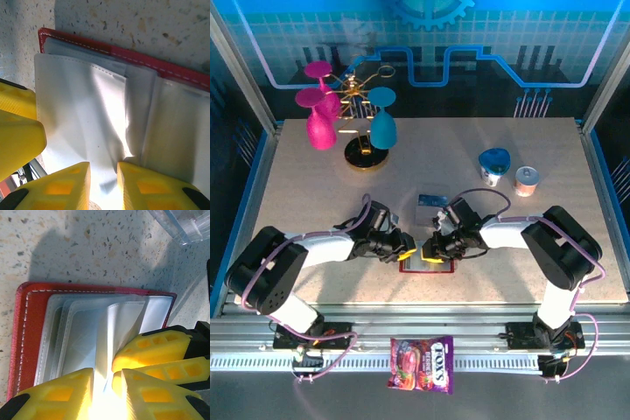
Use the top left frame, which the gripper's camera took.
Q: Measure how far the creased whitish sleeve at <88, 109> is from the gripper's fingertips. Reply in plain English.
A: The gap from the gripper tips to the creased whitish sleeve at <88, 109> is around 0.034 metres.
